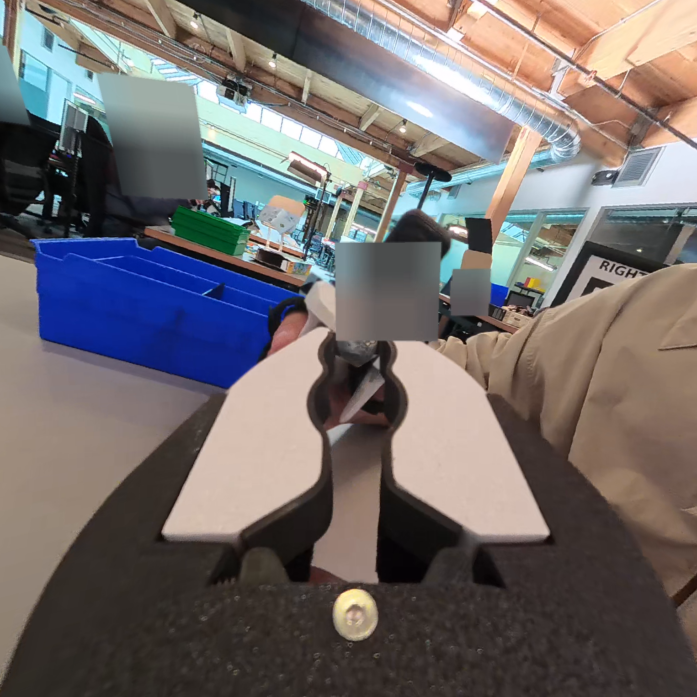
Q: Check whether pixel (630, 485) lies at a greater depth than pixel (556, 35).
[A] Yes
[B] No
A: B
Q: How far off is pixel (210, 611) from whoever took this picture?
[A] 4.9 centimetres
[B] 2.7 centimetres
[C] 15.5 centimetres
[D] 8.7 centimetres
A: A
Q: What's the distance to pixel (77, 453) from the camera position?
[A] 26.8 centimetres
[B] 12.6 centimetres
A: A
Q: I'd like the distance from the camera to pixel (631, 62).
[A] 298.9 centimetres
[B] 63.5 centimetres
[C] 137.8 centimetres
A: A
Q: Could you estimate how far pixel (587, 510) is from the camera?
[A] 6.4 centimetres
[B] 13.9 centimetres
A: A
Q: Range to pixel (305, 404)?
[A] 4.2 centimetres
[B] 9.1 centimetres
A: B
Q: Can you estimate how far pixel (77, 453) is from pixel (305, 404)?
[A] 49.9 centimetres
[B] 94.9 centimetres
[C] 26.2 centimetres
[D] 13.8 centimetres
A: C
